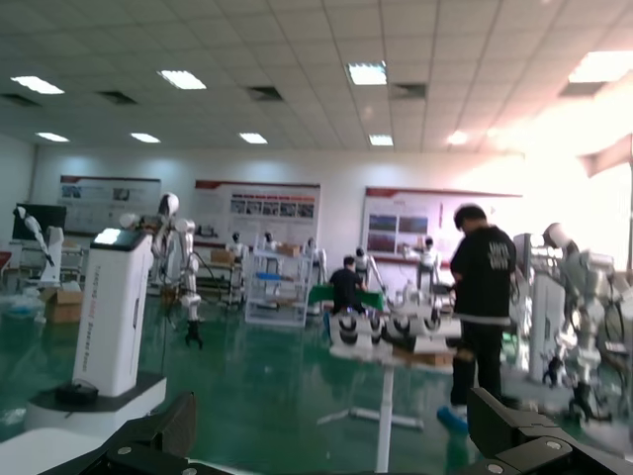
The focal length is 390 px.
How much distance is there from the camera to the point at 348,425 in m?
2.43

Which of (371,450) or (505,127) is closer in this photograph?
(371,450)

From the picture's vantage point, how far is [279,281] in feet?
18.98

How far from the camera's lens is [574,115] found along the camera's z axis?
4.68 meters

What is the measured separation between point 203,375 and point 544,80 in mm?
4444

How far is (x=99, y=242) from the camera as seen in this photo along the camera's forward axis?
2.21 metres

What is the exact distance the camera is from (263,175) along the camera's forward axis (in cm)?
685.7

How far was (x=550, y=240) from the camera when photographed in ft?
7.67

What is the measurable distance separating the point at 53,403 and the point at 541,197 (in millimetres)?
6135

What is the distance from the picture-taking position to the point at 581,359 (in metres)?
1.82

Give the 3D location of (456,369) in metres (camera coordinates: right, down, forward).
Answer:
(0.899, 0.848, 2.513)

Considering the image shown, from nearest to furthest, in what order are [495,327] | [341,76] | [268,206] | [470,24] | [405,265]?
1. [495,327]
2. [470,24]
3. [341,76]
4. [405,265]
5. [268,206]

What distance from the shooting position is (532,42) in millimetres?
3491

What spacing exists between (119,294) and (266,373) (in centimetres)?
164.6

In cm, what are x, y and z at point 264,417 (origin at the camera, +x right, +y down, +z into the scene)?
(-33.9, 112.0, 243.2)

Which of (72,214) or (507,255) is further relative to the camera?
(72,214)

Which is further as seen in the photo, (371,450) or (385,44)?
(385,44)

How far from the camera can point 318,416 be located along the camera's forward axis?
99.43 inches

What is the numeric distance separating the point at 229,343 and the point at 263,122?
3335mm

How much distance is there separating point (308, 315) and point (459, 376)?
3.56m

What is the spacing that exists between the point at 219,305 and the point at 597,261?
5.51 m

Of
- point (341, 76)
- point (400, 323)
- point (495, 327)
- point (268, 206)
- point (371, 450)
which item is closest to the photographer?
point (400, 323)

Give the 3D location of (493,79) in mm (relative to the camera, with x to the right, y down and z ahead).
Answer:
(1884, -1723, 4146)
